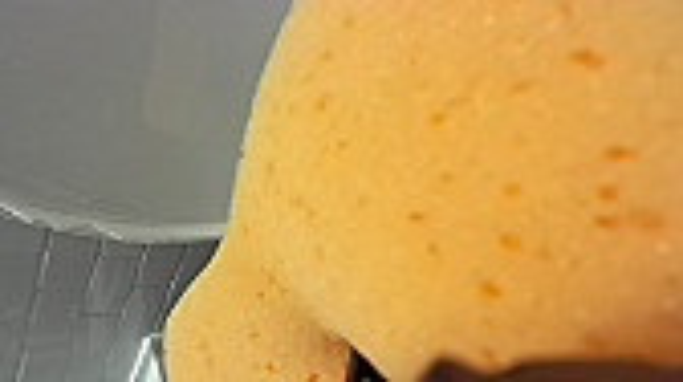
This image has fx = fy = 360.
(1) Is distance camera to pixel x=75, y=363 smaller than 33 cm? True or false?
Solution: False
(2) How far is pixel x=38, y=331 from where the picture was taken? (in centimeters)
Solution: Around 64.8 cm
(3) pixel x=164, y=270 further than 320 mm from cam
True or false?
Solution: True
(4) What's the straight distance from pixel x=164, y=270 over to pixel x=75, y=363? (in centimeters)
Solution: Around 27.5 cm
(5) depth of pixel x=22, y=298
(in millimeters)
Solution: Around 599 mm
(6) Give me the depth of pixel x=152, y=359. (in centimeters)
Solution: Around 77.7 cm
